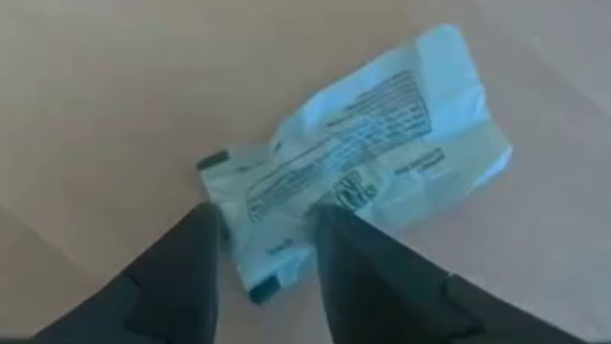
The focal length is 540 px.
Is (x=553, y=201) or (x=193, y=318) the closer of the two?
(x=193, y=318)

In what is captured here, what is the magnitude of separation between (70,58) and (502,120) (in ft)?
0.285

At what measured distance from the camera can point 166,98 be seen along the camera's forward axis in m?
0.101

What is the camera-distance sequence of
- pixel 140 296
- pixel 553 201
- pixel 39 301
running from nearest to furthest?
pixel 140 296, pixel 39 301, pixel 553 201

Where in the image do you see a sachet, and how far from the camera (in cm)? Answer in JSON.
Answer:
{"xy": [362, 158], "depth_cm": 10.7}

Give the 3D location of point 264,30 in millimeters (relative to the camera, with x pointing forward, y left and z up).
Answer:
(105, 8, 28)

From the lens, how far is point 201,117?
0.102m

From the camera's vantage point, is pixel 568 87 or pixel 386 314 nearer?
pixel 386 314

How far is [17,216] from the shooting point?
95 mm

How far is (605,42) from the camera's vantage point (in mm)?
121

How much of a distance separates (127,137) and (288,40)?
0.037 metres

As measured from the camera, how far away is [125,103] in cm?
9.9

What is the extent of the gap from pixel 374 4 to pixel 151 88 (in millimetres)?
47

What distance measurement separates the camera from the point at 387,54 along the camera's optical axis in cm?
11.0

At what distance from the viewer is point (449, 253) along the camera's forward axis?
115 millimetres

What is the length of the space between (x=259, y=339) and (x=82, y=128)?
0.053m

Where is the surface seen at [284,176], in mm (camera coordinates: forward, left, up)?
(105, 4, -1)

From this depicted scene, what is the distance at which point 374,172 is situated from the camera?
0.108m
